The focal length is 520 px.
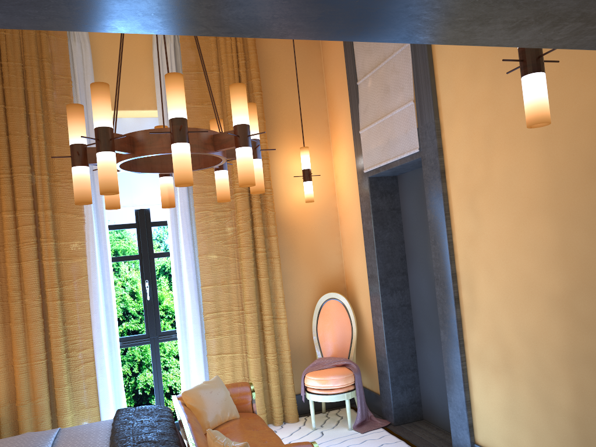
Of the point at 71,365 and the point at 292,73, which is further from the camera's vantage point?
the point at 292,73

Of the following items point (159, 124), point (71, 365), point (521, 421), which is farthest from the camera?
point (159, 124)

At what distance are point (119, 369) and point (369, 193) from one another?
2.64 meters

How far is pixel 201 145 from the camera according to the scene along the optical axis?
8.81 feet

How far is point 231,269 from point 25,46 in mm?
2534

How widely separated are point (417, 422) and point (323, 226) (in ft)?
6.62

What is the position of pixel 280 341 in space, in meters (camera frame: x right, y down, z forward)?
(-0.17, 1.01, 4.82)

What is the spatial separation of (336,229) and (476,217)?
7.05ft

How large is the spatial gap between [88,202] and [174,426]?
1.52 m

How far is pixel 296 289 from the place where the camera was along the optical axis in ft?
16.7

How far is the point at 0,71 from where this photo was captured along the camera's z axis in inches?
166

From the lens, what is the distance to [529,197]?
9.16 ft

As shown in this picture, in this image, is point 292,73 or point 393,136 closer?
point 393,136

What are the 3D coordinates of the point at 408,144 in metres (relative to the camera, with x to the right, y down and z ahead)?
(0.82, -0.66, 3.80)

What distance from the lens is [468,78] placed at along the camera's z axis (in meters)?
3.18

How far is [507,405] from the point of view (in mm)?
3106

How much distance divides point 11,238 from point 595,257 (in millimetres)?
4057

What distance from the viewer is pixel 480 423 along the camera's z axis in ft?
11.0

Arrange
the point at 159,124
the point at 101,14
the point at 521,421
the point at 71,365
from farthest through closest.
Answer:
the point at 159,124
the point at 71,365
the point at 521,421
the point at 101,14

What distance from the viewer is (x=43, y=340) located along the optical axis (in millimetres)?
4176

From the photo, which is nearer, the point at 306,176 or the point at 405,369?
the point at 405,369

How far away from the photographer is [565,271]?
2.61 metres

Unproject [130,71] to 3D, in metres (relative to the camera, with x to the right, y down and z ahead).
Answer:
(-1.52, -1.48, 4.70)
